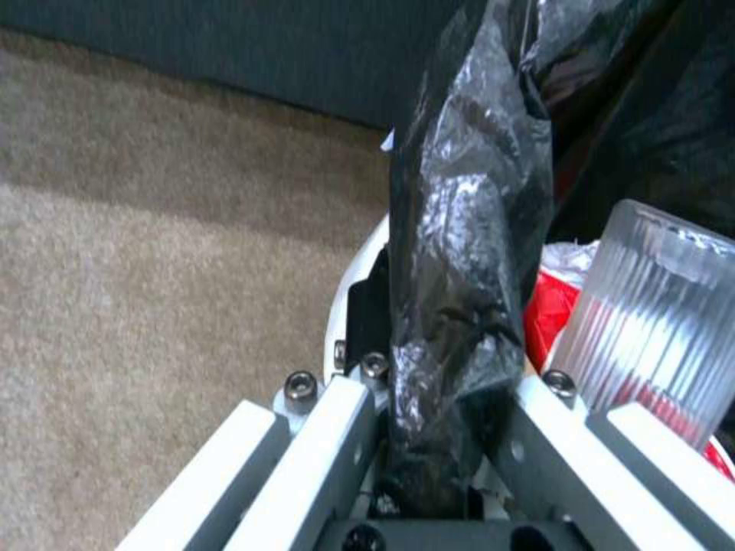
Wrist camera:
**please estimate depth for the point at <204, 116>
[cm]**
46.3

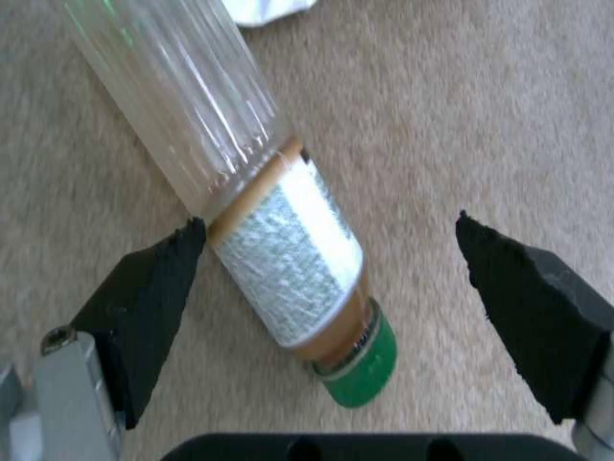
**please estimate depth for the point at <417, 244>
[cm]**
20.2

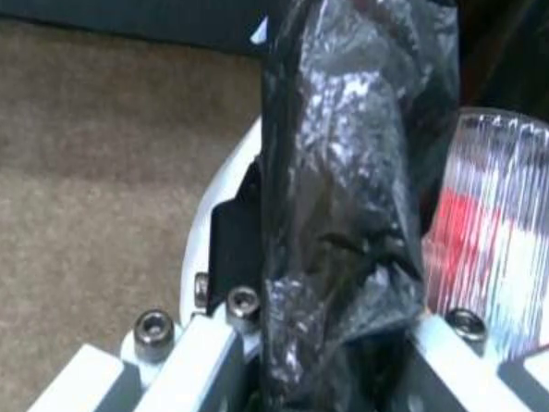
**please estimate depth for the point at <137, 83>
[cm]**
48.7

